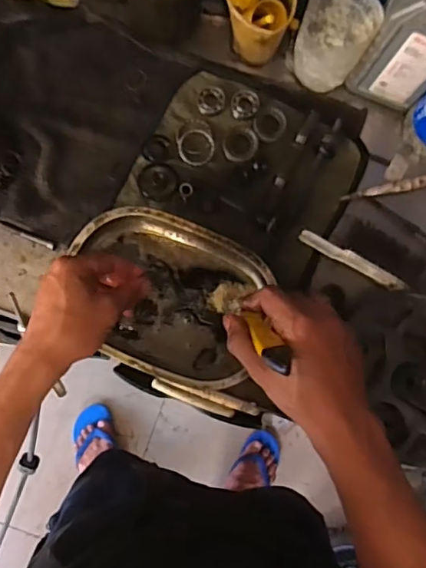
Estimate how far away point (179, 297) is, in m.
0.546
